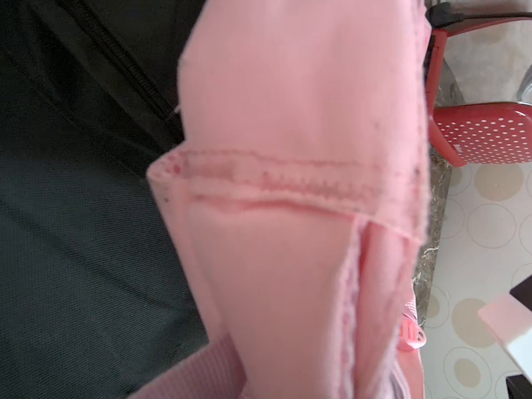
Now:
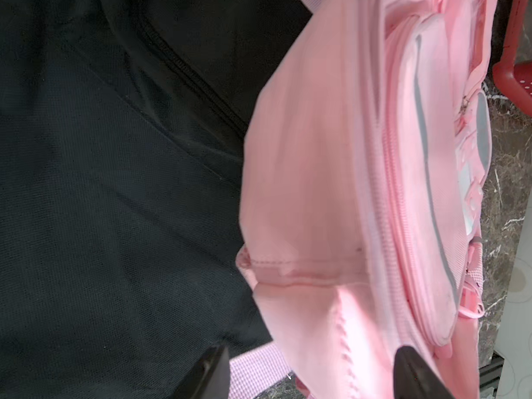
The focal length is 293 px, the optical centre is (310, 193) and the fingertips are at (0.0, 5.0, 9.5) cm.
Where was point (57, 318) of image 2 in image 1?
out of view
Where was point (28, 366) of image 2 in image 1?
out of view
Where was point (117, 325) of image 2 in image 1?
out of view
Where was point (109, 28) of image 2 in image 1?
out of view
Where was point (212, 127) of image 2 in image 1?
[133, 110]
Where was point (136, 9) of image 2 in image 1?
out of view
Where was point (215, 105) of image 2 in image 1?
[141, 87]
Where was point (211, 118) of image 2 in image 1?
[134, 101]
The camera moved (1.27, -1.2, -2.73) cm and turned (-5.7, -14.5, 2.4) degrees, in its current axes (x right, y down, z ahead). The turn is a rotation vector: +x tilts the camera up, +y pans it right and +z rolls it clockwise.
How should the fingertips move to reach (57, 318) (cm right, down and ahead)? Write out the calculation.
In image 1: out of view, so can't triangulate
Depth ≈ 16.9 cm
Right of the camera ≈ -14.6 cm
Down from the camera ≈ 6.7 cm
From the fingertips = (right, down, depth) − fingertips = (-14.6, 6.7, 16.9) − (0.0, 5.0, 9.5) = (-14.6, 1.7, 7.4) cm
Would closing now pinch that exact spot? no
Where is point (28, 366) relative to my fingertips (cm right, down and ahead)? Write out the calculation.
In image 1: out of view, so can't triangulate
Depth ≈ 15.7 cm
Right of the camera ≈ -15.2 cm
Down from the camera ≈ 8.7 cm
From the fingertips = (right, down, depth) − fingertips = (-15.2, 8.7, 15.7) − (0.0, 5.0, 9.5) = (-15.2, 3.7, 6.2) cm
Would closing now pinch that exact spot? no
